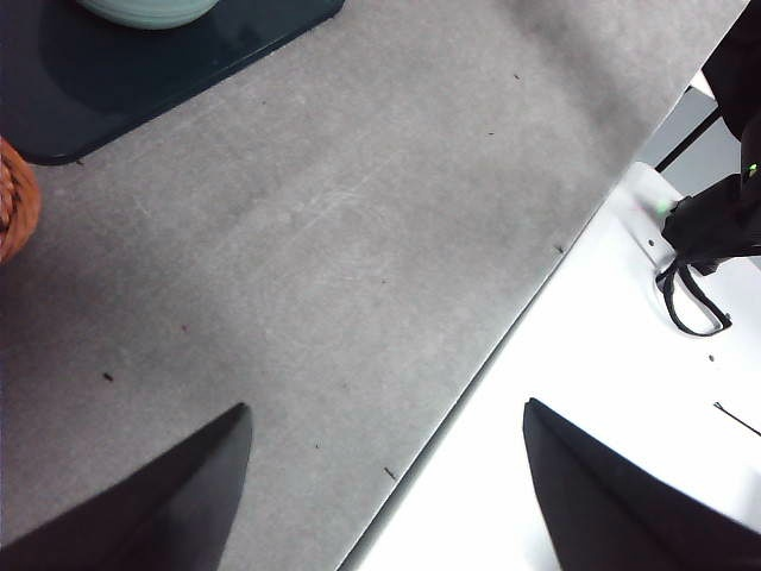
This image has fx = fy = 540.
Distance between end-effector fingertips and the wicker basket near (19, 190)?
=> 199 mm from the fingertips.
The bowl near (157, 20), left or right of the fingertips, and how much?
=> 141 mm to the left, approximately.
How much reach is still needed along the approach axis to get level with the bowl near (157, 20)?
=> About 259 mm.
Which way, up or down in its own camera frame, should the end effector shift to point directly at the bowl near (157, 20)?
=> Up from the camera's view.
